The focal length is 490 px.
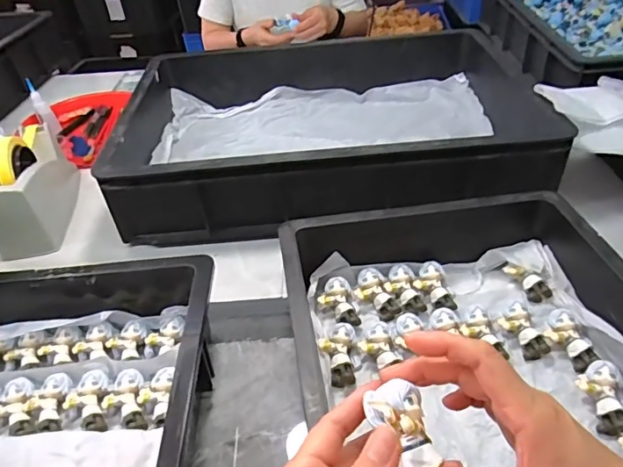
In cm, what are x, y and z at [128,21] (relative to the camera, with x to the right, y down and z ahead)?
(-83.3, -96.8, 224.9)

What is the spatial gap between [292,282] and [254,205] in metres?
0.205

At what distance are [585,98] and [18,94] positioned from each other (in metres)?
1.037

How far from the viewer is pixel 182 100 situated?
90.3cm

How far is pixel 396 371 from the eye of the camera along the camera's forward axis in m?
0.290

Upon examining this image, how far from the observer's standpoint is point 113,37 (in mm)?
2296

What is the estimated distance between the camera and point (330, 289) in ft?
1.745

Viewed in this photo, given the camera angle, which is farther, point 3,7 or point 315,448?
point 3,7

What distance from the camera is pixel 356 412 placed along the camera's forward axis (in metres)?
0.279

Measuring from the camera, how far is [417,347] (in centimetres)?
27.6

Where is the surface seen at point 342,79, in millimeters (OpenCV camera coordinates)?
(56, -279, 889)

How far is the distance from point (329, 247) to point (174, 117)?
50.3cm

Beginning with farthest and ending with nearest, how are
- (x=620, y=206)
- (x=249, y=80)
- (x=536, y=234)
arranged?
1. (x=249, y=80)
2. (x=620, y=206)
3. (x=536, y=234)

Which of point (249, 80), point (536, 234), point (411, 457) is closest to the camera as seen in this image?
point (411, 457)

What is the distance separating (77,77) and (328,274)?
836mm

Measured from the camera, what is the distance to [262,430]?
1.447 ft

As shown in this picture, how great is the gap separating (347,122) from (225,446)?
59.3 cm

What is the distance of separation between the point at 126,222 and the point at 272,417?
338 millimetres

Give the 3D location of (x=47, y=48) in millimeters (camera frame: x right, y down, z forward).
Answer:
(-609, -426, 1138)

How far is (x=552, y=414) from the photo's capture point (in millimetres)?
256

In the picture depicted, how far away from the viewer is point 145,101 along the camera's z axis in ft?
2.438

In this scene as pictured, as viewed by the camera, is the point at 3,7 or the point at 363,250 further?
the point at 3,7

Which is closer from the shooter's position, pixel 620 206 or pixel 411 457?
pixel 411 457
